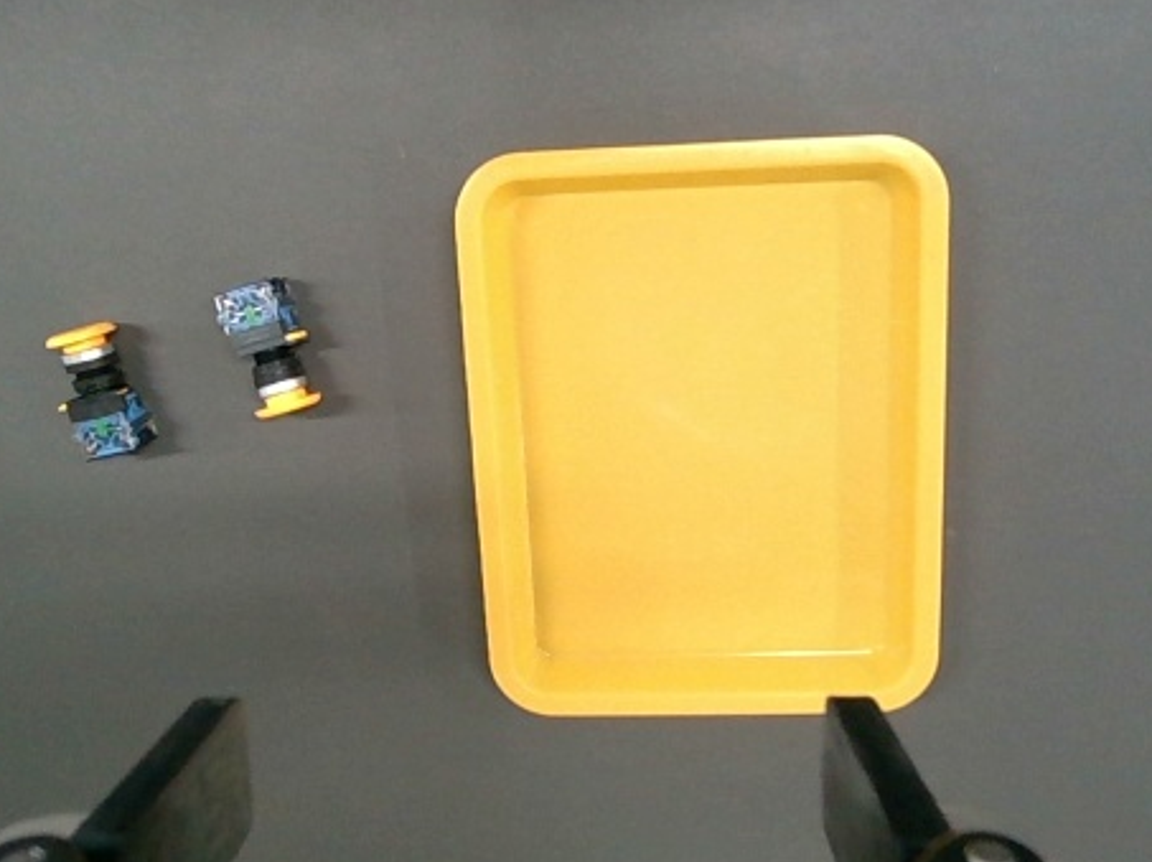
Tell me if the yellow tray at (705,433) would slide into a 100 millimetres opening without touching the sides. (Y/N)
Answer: N
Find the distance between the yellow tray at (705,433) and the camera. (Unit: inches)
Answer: I'd estimate 22.9 inches.
